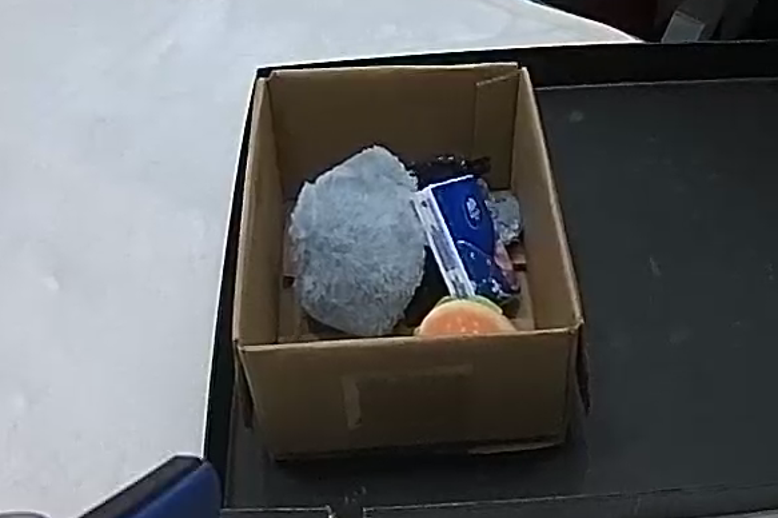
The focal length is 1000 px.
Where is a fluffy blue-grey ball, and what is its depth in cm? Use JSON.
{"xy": [354, 263], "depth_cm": 48.9}
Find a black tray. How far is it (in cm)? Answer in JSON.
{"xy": [777, 330], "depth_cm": 55.7}
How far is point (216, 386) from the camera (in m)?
0.49
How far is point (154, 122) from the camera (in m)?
0.68
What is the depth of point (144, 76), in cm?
71.5
